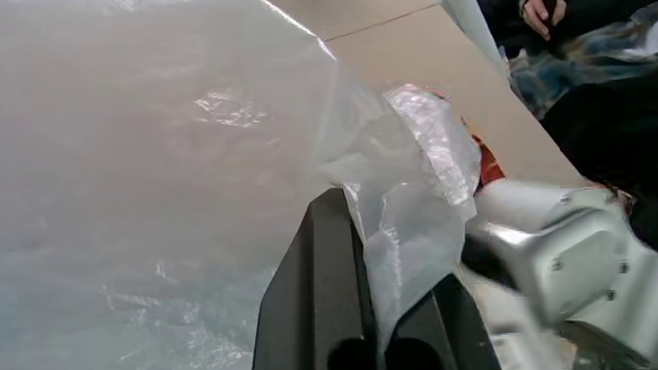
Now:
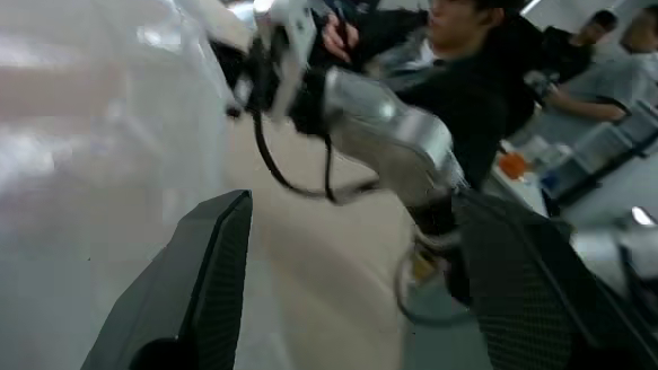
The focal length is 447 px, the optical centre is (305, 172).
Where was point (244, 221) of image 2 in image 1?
on the gripper
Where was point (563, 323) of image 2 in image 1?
on the gripper
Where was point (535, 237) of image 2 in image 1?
on the gripper
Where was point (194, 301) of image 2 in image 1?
on the gripper
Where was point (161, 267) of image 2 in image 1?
on the gripper
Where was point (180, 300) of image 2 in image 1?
on the gripper
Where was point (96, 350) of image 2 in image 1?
on the gripper
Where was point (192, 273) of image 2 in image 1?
on the gripper
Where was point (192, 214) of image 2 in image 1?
on the gripper
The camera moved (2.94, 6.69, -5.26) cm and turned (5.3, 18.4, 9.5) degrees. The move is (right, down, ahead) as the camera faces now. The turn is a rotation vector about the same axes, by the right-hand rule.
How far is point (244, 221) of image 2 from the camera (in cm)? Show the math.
Match in image 1: it moves with the camera, so can't triangulate
Estimated depth ≈ 9.0 cm
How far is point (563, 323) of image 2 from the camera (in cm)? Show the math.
Match in image 1: it moves with the camera, so can't triangulate
Estimated depth ≈ 6.1 cm
